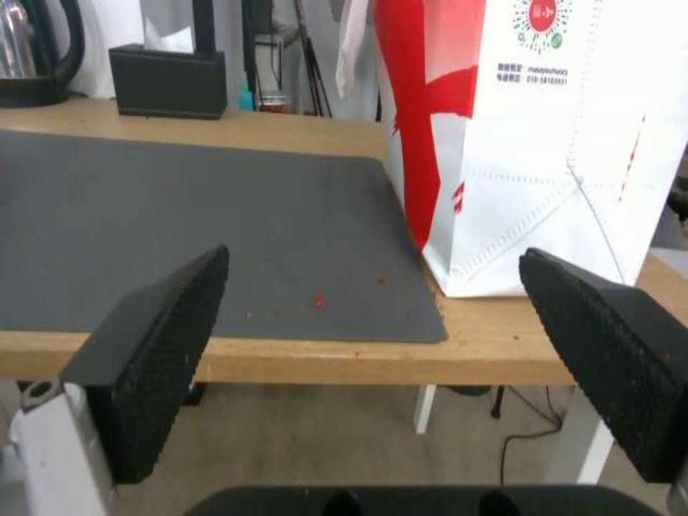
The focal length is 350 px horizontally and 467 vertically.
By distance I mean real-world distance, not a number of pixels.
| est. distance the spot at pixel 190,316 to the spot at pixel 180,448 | 120 cm |
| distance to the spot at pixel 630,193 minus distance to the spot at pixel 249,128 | -42 cm |
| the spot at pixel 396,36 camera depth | 33 cm |
